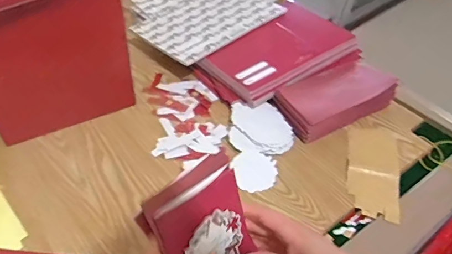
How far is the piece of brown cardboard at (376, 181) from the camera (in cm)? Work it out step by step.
Opposite edges: (373, 127), (373, 218)
Actual span ~ 13.5 cm
Span in pixels = 218 - 127 = 91 px
Focal length ~ 410 px
Distance from the camera = focal length * actual span / span in pixels = 410 * 13.5 / 91 = 60.8 cm
